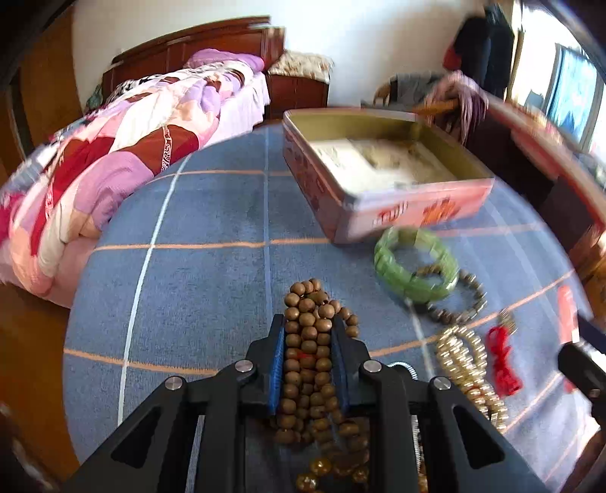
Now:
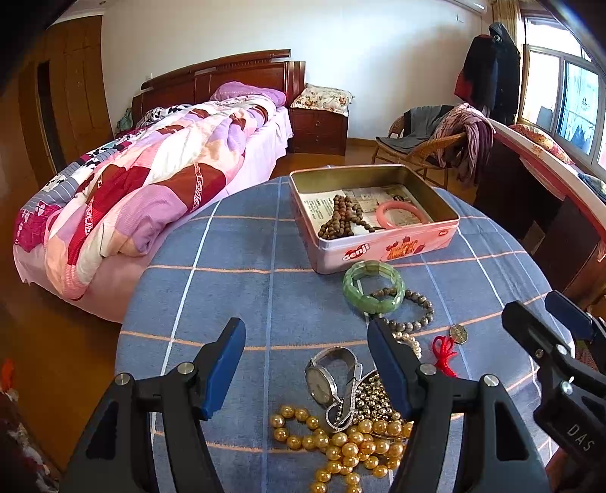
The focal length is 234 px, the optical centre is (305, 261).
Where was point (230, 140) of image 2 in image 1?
[204, 101]
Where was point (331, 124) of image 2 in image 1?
[312, 91]
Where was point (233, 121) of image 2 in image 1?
[207, 83]
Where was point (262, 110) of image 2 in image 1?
[238, 75]
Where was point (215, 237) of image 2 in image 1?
[182, 199]
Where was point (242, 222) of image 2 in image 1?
[220, 177]
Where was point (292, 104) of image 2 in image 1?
[270, 70]
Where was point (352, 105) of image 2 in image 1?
[334, 73]
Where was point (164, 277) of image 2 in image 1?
[113, 263]
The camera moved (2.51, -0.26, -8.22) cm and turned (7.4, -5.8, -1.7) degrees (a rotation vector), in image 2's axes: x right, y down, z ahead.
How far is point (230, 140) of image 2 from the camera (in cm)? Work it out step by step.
Match in image 1: (204, 101)
Lens distortion: too large to triangulate
Estimated depth ≈ 78.6 cm
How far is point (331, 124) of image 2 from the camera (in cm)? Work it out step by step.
Match in image 1: (312, 91)
Lens distortion: too large to triangulate
Estimated depth ≈ 182.5 cm
